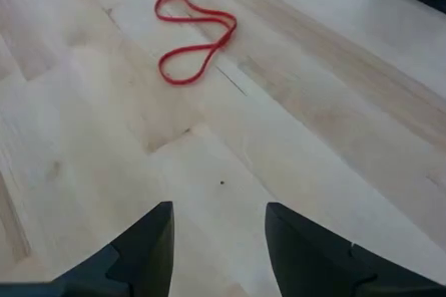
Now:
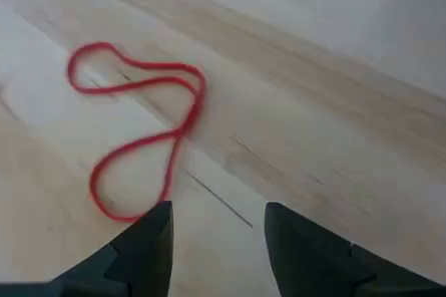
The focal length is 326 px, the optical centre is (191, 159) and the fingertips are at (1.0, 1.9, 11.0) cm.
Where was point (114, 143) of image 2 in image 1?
[176, 46]
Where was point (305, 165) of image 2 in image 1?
[282, 71]
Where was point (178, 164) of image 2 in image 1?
[211, 61]
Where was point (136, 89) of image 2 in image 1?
[195, 22]
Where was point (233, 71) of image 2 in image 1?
[254, 21]
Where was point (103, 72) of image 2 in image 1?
[176, 10]
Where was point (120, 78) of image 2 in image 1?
[185, 15]
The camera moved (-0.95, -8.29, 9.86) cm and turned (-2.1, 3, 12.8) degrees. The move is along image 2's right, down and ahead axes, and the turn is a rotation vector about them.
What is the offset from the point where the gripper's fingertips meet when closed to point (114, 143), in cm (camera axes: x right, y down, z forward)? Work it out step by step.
In image 1: (176, 46)
Lens distortion: small
Corrected for the turn = (176, 46) rotated by (2.1, -3, -12.8) degrees = (132, 40)
Disparity in y = 40 - 143 = -103 px
Pixels from centre = 40 - 159 = -119 px
Depth = (focal length · move down - pixels from centre · move ahead) / disparity = (326 · (-8.29) - (-119) · 9.86) / (-103) = (-2702.54 - (-1173.34)) / (-103) = -1529.2 / (-103) = 14.8 cm
Right of the camera = (x - centre x) · depth / focal length = (114 - 191) · 14.8 / 326 = -3.5 cm
Down from the camera = (y - centre y) · depth / focal length = (143 - 159) · 14.8 / 326 = -0.7 cm
From the fingertips = (right, down, depth) - fingertips = (-3.5, -0.7, 14.8) - (1.0, 1.9, 11.0) = (-4.5, -2.6, 3.8) cm
Between the fingers? no
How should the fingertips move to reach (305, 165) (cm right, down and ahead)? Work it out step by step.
In image 1: (282, 71)
Lens distortion: small
Corrected for the turn = (282, 71) rotated by (2.1, -3, -12.8) degrees = (242, 43)
Disparity in y = 43 - 165 = -122 px
Pixels from centre = 43 - 159 = -116 px
Depth = (focal length · move down - pixels from centre · move ahead) / disparity = (326 · (-8.29) - (-116) · 9.86) / (-122) = (-2702.54 - (-1143.76)) / (-122) = -1558.78 / (-122) = 12.8 cm
Right of the camera = (x - centre x) · depth / focal length = (305 - 191) · 12.8 / 326 = 4.5 cm
Down from the camera = (y - centre y) · depth / focal length = (165 - 159) · 12.8 / 326 = 0.2 cm
From the fingertips = (right, down, depth) - fingertips = (4.5, 0.2, 12.8) - (1.0, 1.9, 11.0) = (3.5, -1.7, 1.8) cm
Between the fingers? no
